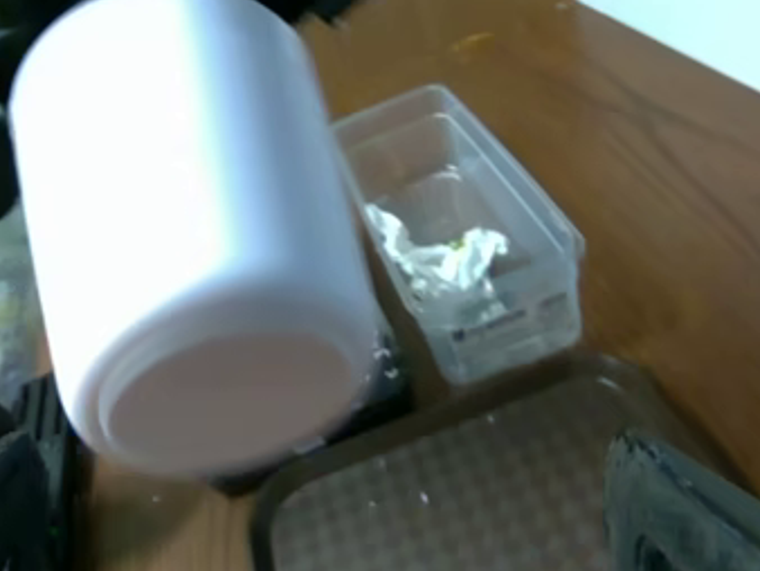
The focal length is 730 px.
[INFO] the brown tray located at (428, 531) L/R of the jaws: Right.
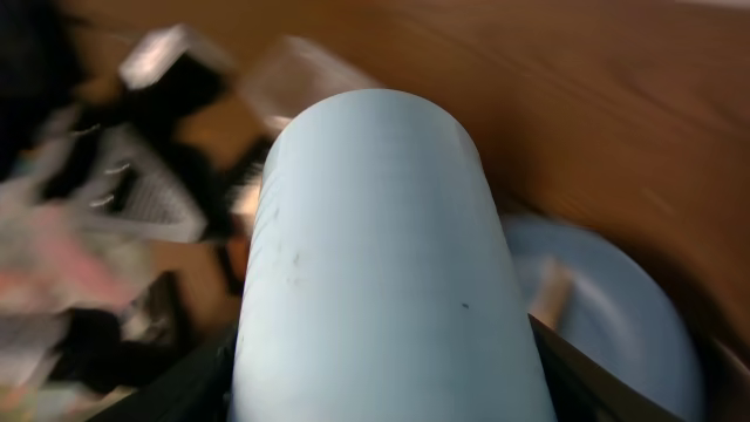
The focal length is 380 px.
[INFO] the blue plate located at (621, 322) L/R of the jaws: Right.
